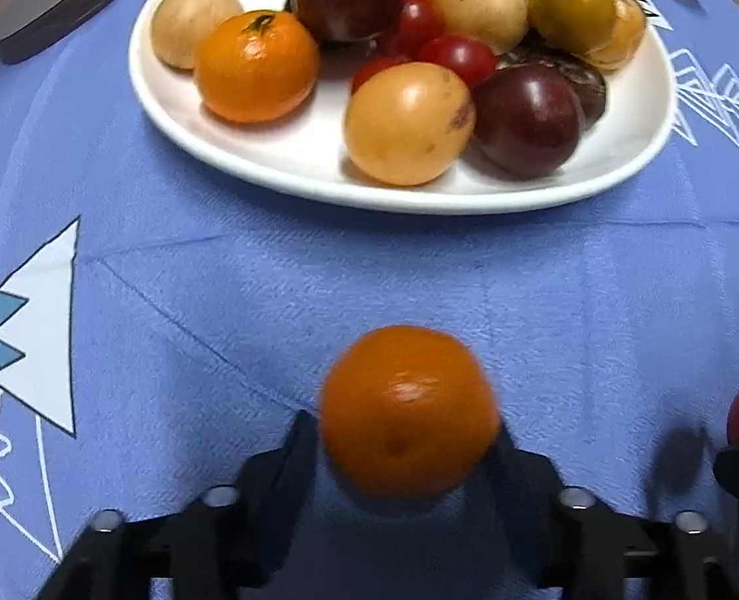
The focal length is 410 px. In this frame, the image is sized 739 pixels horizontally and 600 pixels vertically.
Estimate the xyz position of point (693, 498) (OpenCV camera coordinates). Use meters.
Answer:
(0.138, 0.085, 0.117)

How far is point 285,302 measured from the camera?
5.34 inches

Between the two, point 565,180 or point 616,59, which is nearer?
point 565,180

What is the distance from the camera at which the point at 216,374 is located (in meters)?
0.130

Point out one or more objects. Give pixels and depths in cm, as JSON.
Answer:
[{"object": "mandarin", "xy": [409, 409], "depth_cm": 8.9}, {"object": "blue tablecloth", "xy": [531, 277], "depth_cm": 14.0}]

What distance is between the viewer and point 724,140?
168 mm

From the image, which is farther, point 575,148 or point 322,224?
point 322,224

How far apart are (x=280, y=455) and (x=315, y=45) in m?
0.133

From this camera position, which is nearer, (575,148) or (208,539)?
(208,539)

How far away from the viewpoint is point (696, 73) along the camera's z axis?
0.604ft

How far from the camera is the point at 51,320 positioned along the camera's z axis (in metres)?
0.134

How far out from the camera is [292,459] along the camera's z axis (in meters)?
0.096

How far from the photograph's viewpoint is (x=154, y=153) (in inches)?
5.98

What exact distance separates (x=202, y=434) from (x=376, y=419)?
7.1 cm

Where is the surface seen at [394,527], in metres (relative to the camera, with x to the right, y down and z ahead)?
(0.007, 0.074, 0.118)

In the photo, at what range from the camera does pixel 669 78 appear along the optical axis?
130mm

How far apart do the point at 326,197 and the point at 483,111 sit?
0.058m

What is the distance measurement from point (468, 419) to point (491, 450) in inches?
0.62
